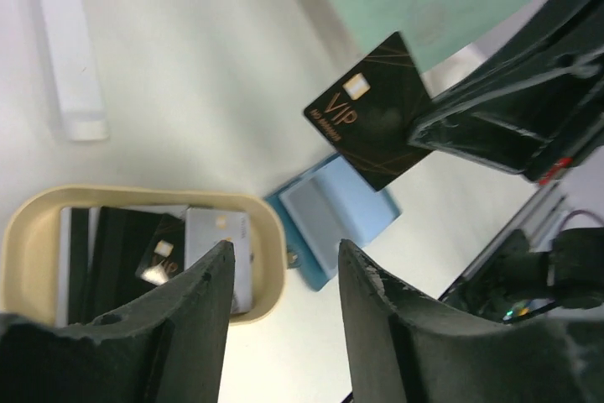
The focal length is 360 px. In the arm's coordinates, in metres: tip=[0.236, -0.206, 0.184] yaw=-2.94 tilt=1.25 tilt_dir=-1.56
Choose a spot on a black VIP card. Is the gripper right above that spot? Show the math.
Black VIP card: pixel (364, 111)
Spot straight below the gripper: (179, 285)
Error right in the picture ≈ 0.038 m
Error up in the picture ≈ 0.069 m
Picture right, in the arm's axes = (cos(yaw), sin(yaw)) = (cos(-2.94), sin(-2.94)) = (-0.980, -0.200)
Picture up, in the arm's axes = (-sin(yaw), cos(yaw)) = (0.200, -0.980)
Move = error right × picture right + error up × picture up = 0.038 × (-0.980, -0.200) + 0.069 × (0.200, -0.980) = (-0.023, -0.075) m
Target = tip + move = (0.236, -0.206) + (-0.023, -0.075) = (0.213, -0.281) m
Length of the move = √((-0.023)² + (-0.075)²) = 0.078 m
Lined up (within 0.02 m)? 0.078 ≥ 0.02, so no
